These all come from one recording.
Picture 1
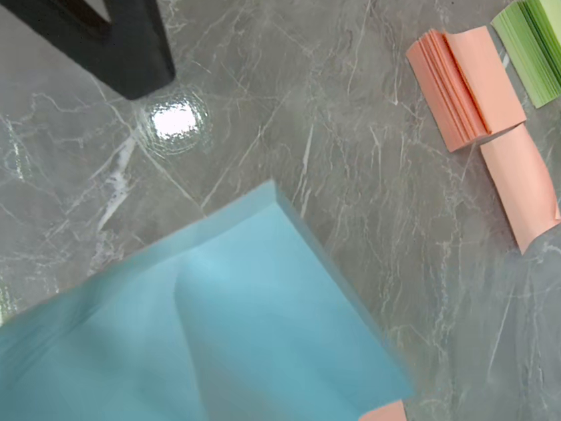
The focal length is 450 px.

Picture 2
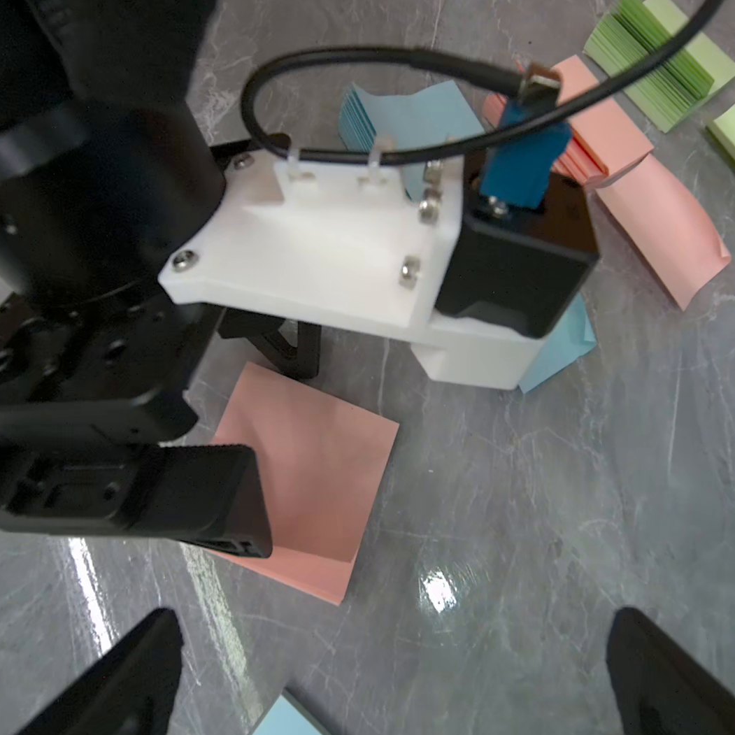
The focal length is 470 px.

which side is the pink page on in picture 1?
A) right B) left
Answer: A
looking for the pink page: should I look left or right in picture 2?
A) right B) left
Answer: A
